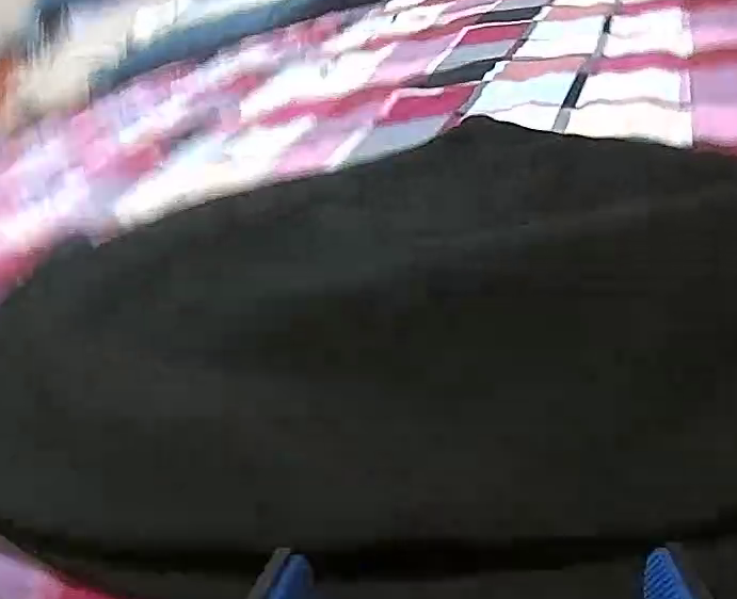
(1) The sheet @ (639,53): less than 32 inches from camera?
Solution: yes
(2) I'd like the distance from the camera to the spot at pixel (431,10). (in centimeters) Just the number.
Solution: 71.5
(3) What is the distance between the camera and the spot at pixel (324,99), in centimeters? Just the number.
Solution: 51.7
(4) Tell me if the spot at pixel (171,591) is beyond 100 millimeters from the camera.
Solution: yes
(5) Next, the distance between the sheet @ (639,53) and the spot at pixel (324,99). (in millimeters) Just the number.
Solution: 245
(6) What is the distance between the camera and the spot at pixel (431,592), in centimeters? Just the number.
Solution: 14.0
